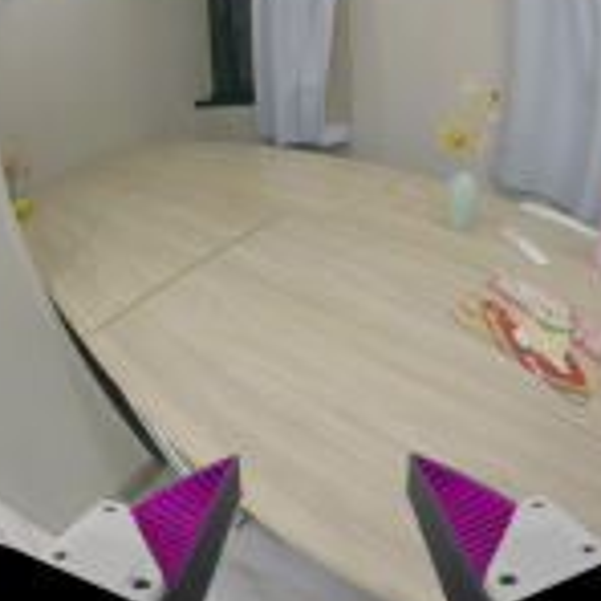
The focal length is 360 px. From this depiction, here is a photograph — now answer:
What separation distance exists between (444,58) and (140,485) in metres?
1.977

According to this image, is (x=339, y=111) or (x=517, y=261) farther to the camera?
(x=339, y=111)

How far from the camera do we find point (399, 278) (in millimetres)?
591

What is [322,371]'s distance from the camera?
44.0cm

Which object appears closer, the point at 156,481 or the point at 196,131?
the point at 156,481

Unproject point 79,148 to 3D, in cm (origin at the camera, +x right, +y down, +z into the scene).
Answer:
(-121.3, -84.8, 150.9)

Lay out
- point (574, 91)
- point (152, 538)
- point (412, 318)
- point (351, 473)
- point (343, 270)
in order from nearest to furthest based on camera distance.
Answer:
point (152, 538)
point (351, 473)
point (412, 318)
point (343, 270)
point (574, 91)

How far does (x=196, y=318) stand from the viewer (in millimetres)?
536

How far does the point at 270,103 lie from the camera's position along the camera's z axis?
150.5cm

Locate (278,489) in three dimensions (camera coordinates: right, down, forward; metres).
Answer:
(-0.025, 0.188, 0.322)

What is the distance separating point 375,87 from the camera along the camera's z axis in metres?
1.302

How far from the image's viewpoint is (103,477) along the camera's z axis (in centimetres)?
92.3

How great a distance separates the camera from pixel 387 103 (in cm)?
131.7

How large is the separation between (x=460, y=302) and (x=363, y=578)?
1.411 ft

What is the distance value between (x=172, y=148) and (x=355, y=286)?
1.405 meters

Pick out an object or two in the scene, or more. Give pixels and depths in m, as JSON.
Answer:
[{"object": "long light wooden table", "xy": [257, 282], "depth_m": 0.600}]

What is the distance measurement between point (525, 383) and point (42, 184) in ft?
7.040

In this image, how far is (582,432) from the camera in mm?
320
